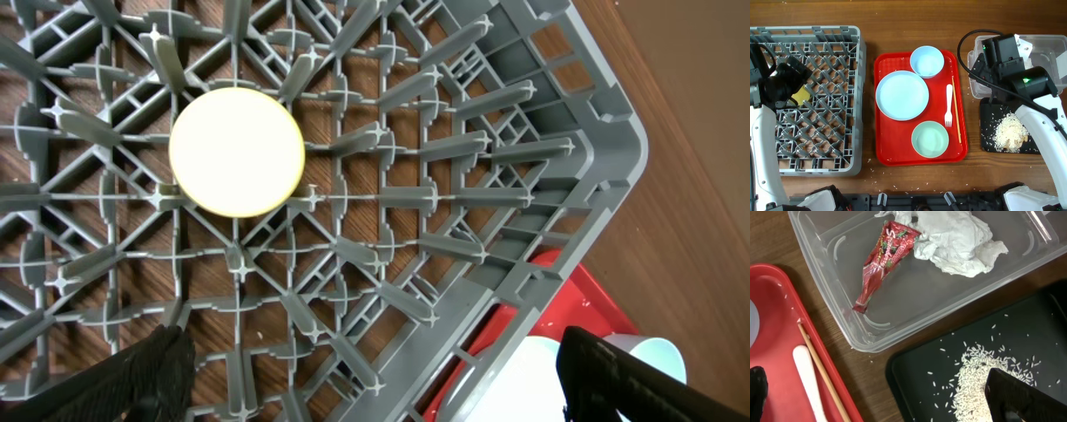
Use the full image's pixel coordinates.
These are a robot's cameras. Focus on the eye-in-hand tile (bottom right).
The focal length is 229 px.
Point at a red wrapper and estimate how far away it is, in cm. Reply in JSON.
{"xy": [882, 264], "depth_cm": 31.4}
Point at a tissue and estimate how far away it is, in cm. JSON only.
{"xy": [952, 221], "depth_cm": 26.9}
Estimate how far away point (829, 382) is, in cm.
29.9
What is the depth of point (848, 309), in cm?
32.1
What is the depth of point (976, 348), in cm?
30.5
